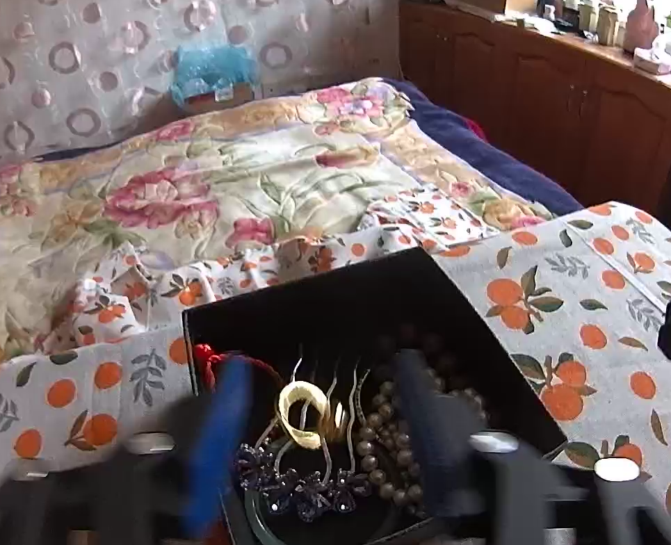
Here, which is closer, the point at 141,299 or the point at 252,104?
the point at 141,299

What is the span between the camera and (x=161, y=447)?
0.07m

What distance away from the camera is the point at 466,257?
0.30m

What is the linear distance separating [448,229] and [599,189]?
866mm

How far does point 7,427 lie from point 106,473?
0.21 metres

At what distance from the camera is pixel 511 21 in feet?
4.33

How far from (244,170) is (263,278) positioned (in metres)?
0.41

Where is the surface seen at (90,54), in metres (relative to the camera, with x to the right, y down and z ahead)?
(-1.039, -0.920, 1.430)

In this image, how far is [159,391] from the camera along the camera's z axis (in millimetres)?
223

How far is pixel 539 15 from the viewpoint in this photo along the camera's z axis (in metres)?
1.37

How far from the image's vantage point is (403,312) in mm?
226

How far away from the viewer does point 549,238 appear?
308 millimetres

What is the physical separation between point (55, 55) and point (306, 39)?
114.6cm

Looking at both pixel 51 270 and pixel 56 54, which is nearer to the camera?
pixel 51 270

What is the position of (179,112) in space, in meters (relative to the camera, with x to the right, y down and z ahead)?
(-0.703, -0.716, 1.743)

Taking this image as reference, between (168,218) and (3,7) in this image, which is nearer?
(168,218)

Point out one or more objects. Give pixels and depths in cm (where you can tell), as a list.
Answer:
- green bangle [273, 539]
- pearl bead necklace [392, 449]
- red cord [211, 359]
- black open box [364, 296]: 22.1 cm

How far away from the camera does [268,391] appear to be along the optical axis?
208mm
